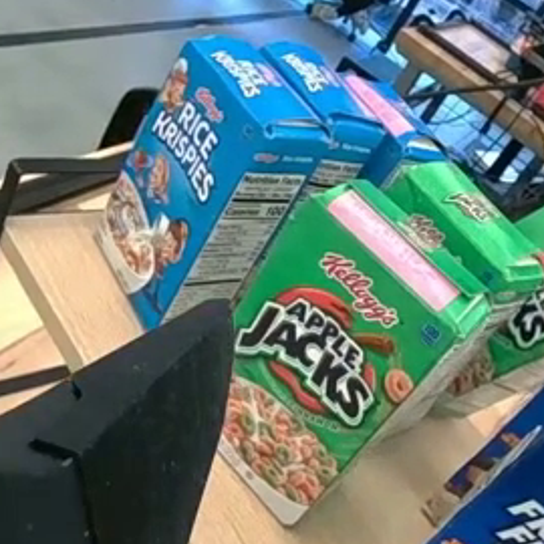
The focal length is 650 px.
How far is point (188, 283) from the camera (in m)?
0.295
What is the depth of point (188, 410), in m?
0.085
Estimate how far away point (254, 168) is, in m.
0.268
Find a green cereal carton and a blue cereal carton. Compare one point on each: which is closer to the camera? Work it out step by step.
Green cereal carton: pixel (361, 315), depth ≈ 23.7 cm
Blue cereal carton: pixel (230, 146), depth ≈ 27.1 cm
Compare the depths: 23.7 < 27.1
Closer to the camera: green cereal carton
